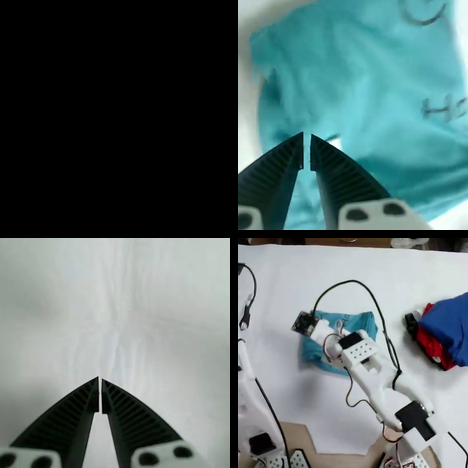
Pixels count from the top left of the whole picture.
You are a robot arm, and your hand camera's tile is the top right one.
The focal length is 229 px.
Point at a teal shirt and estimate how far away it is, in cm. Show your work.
Pixel: (368, 87)
Endpoints: (258, 127), (466, 91)
Apparent span = √((466 − 258)² + (127 − 91)²) = 211 px
Real span ≈ 15.7 cm
Distance from the camera = focal length × real span ÷ apparent span = 229 × 15.7 ÷ 211 = 17.0 cm
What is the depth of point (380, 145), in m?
0.173
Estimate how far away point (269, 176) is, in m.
0.096
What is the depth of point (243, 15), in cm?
14.5
